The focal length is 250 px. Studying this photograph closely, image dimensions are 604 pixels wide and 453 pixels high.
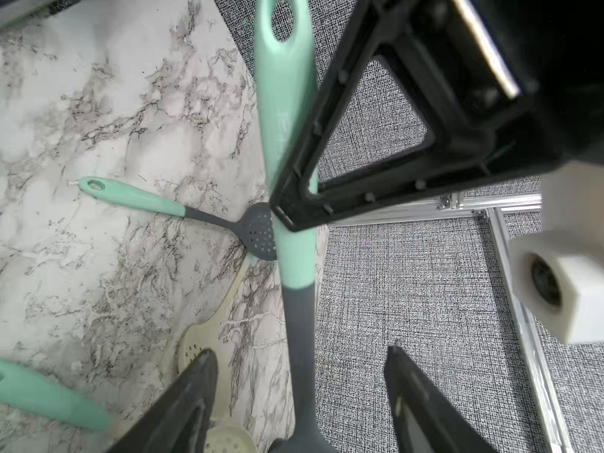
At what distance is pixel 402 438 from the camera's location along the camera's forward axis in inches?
3.34

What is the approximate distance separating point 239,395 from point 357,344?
372 mm

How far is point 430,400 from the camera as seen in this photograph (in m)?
0.069

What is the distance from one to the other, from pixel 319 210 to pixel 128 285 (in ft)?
0.896

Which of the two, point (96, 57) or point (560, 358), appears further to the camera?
point (560, 358)

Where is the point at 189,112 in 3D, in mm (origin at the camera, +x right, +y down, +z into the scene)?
(-163, -154, 363)

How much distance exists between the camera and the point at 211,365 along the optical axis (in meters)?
0.092

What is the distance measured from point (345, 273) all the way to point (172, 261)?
0.585 metres

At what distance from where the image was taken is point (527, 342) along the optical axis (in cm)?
51.9

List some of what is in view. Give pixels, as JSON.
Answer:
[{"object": "grey shaft", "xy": [299, 332]}]

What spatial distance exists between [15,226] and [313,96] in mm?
261

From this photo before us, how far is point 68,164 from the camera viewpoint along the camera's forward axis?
0.231m

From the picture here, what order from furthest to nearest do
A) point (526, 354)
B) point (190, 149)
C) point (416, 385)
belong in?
point (526, 354) → point (190, 149) → point (416, 385)

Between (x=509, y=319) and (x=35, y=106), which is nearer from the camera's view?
(x=35, y=106)

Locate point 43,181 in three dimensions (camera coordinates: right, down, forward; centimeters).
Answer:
(-22.0, -3.6, 21.5)

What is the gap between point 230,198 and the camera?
0.432 m

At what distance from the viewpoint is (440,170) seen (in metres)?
0.067

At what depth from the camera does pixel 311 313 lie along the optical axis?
4.53 inches
